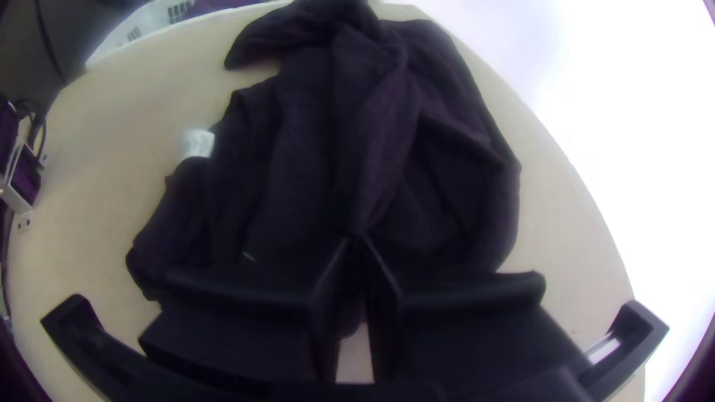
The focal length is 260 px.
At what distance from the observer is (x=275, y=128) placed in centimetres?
16.3

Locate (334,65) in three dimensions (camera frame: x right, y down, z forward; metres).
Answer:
(-0.020, -0.086, 0.198)

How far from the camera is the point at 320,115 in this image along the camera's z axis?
167 millimetres

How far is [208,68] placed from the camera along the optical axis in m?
0.24

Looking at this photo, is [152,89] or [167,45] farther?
[167,45]

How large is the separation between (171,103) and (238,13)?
22.2 cm

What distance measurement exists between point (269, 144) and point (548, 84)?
1.442ft

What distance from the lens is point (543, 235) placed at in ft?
0.58

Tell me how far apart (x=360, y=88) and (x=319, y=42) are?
110 mm

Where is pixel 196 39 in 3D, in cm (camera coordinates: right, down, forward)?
(-23.7, -19.2, 28.3)

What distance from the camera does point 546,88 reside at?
1.103 ft

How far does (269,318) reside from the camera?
3.7 cm

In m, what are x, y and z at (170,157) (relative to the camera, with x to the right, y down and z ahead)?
(-0.156, -0.011, 0.172)

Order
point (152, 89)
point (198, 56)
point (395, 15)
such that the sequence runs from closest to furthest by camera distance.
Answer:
point (152, 89) → point (198, 56) → point (395, 15)

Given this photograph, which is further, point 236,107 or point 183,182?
point 236,107

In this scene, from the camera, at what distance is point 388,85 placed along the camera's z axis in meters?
0.17

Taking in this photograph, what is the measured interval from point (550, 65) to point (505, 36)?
11.4 cm

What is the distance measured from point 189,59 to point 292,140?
23.8 cm

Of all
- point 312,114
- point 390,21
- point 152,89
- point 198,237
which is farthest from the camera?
point 390,21

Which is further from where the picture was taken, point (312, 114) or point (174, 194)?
point (312, 114)

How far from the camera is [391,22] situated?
311 mm

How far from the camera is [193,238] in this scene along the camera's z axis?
11.2 cm
